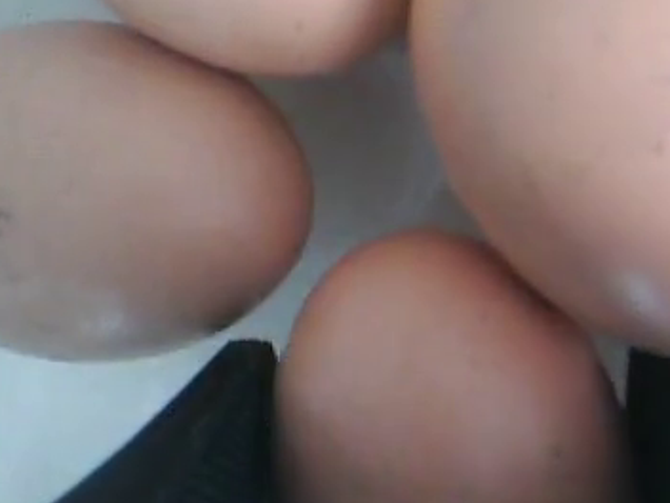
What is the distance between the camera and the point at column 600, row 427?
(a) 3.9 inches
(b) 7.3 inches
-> a
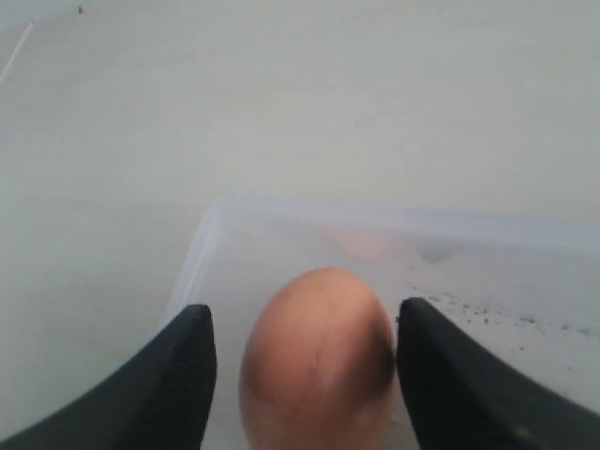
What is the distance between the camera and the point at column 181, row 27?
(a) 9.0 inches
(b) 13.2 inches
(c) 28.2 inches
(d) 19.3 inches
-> b
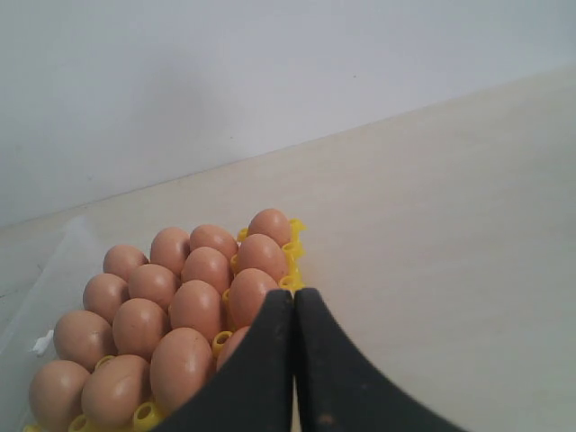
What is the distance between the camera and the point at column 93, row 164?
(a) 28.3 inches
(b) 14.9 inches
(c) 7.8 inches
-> a
